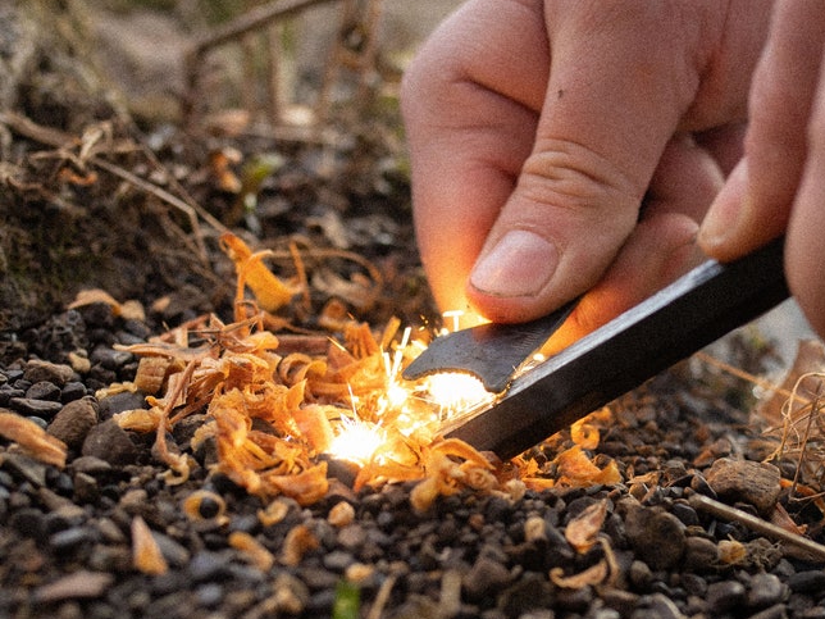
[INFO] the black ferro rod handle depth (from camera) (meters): 0.268
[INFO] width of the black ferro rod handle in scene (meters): 0.013
